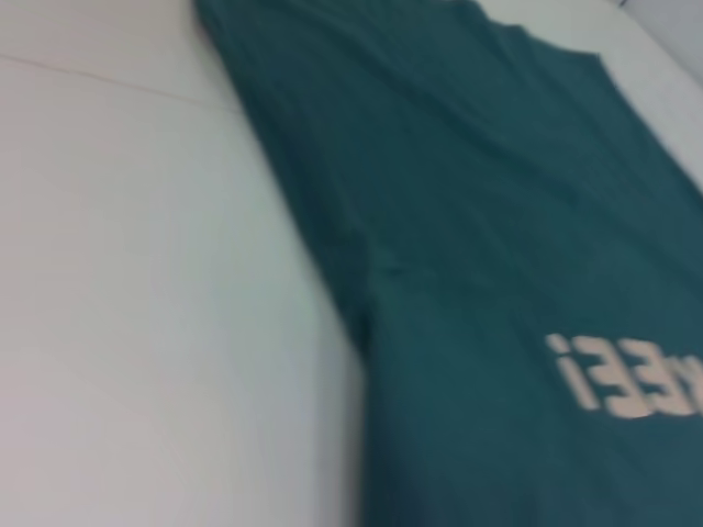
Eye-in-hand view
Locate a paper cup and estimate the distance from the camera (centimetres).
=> no paper cup in view
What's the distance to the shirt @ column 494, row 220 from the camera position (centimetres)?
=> 45.7
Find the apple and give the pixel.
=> not in the image
